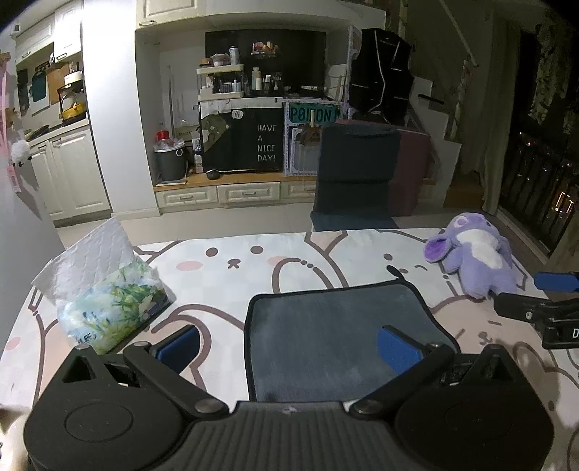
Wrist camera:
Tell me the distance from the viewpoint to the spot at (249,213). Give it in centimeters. Roughly 202.8 centimeters from the viewpoint.
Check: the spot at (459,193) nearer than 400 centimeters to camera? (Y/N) Y.
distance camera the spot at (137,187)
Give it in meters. The camera is 1.815 meters from the spot at (137,187).
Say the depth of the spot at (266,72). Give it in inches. Roughly 62.2 inches.
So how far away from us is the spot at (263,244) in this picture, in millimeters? Around 533 millimeters.
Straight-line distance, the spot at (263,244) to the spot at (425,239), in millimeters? About 370 millimeters apart.
